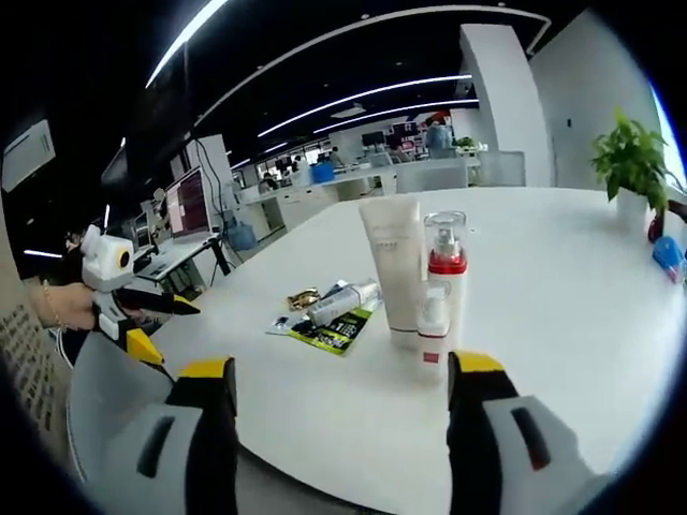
> From where this photo was taken, how far away is the surface at (366, 321)?
0.329 m
> Which one is more in the foreground, the surface at (163, 302) or the surface at (402, 153)?
the surface at (163, 302)
> Is the surface at (485, 182) nearer the camera than the surface at (302, 415) is?
no
> Can you tell how far the surface at (503, 343) is from the camera?
0.209 m
> The surface at (258, 365) — depth?
0.293 m
